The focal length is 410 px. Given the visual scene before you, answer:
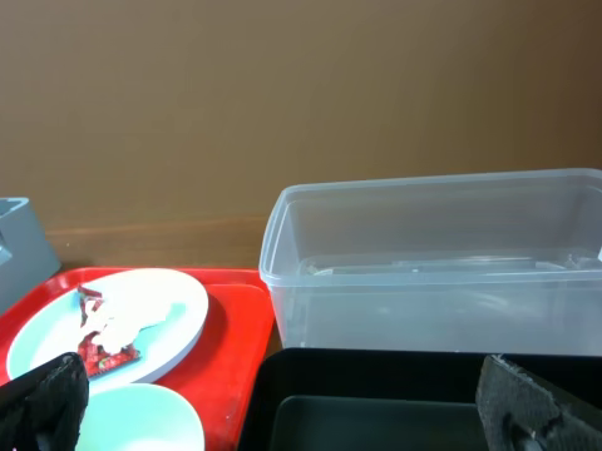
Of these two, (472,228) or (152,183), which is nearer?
(472,228)

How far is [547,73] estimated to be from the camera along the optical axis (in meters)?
0.536

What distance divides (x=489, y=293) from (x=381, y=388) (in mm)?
105

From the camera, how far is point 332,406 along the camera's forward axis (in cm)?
30.4

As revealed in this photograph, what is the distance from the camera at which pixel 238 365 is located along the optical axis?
351 millimetres

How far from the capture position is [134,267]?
1.720 ft

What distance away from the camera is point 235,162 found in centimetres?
60.5

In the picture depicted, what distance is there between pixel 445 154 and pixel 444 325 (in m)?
0.352

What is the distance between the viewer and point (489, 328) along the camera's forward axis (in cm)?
29.6

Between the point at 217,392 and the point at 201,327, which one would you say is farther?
the point at 201,327

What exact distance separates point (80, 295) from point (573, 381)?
0.445m

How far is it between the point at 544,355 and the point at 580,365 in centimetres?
2.1

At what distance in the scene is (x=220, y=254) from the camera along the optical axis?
0.534 meters

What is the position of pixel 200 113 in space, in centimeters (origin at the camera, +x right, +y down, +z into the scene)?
(-14.5, -16.1, 57.5)

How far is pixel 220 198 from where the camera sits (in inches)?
24.87

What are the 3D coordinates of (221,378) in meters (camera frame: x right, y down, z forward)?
(-0.067, 0.128, 0.337)

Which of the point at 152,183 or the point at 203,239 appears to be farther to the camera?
the point at 152,183

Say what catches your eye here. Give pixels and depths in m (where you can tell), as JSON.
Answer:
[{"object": "black tray", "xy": [411, 388], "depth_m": 0.301}, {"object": "clear tub", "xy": [462, 268]}]
